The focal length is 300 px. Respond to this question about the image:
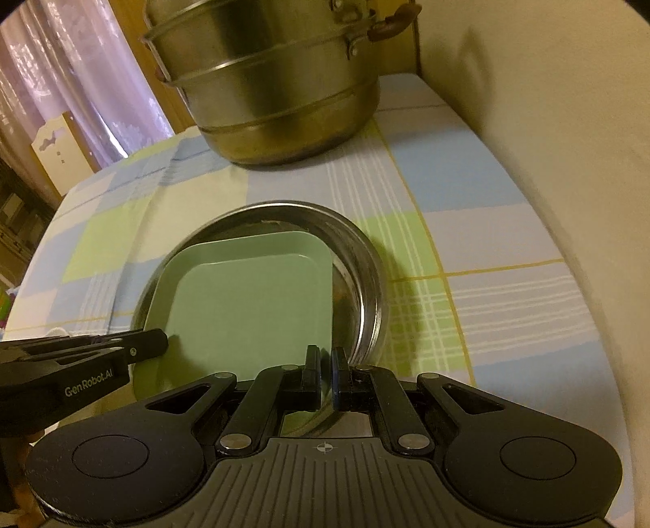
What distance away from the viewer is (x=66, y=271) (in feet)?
1.194

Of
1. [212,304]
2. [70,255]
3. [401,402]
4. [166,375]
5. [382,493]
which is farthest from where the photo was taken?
[70,255]

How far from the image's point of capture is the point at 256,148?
323 millimetres

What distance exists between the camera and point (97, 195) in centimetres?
47.8

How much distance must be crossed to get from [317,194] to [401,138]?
0.455ft

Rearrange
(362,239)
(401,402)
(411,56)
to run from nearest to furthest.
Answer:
(401,402) → (362,239) → (411,56)

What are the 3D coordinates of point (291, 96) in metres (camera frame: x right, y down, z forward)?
(-0.032, -0.189, 0.272)

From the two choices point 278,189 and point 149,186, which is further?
point 149,186

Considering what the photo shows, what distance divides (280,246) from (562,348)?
0.725 feet

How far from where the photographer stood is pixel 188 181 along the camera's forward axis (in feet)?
1.297

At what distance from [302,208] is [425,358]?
0.153 meters

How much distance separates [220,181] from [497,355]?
0.369 m

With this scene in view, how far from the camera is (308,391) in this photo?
8.8cm

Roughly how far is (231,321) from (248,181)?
0.759 feet

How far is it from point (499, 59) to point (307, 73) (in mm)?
211

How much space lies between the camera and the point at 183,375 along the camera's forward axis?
0.167 meters

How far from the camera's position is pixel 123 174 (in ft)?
1.623

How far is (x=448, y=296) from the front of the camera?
217mm

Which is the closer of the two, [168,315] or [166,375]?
[166,375]

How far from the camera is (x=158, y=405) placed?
0.068 m

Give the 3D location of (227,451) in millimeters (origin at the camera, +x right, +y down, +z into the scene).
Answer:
(-19, 35, 52)

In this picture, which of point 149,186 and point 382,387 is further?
point 149,186

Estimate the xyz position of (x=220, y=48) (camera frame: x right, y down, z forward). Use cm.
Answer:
(-10.1, -22.9, 22.2)
